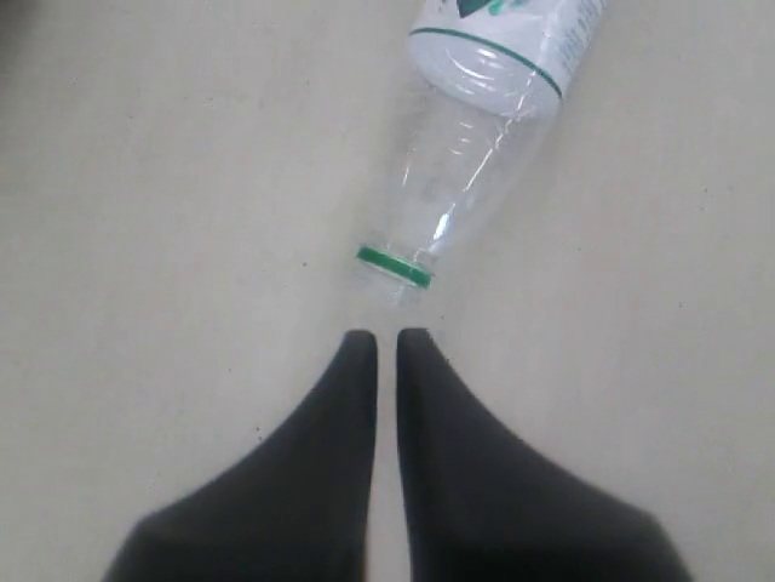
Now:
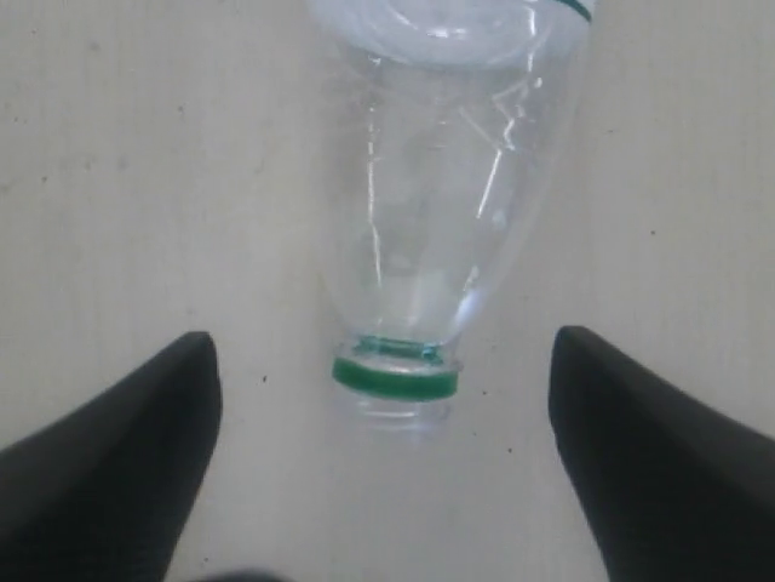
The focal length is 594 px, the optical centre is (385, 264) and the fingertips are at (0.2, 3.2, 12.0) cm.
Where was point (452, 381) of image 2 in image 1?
[426, 279]
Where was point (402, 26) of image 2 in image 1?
[456, 72]
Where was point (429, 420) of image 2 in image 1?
[406, 295]
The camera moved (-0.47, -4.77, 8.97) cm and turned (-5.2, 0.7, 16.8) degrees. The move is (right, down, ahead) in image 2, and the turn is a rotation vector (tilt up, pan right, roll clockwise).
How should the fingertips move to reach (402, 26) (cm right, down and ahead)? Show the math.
Match in image 1: (456, 72)
Lens distortion: small
Corrected for the turn = (456, 72) rotated by (5.2, -0.7, -16.8) degrees = (383, 0)
Shift in y = 0 − 26 = -26 px
Pixels from centre = 0 − 264 = -264 px
Depth = (focal length × move down − pixels from centre × move ahead) / shift = (594 × (-4.77) − (-264) × 8.97) / (-26) = (-2833.38 − (-2368.08)) / (-26) = -465.3 / (-26) = 17.9 cm
Right of the camera = (x − centre x) × depth / focal length = (402 − 385) × 17.9 / 594 = 0.5 cm
Down from the camera = (y − centre y) × depth / focal length = (26 − 264) × 17.9 / 594 = -7.2 cm
From the fingertips = (right, down, depth) − fingertips = (0.5, -7.2, 17.9) − (0.2, 3.2, 12.0) = (0.3, -10.4, 5.9) cm
Between the fingers? no
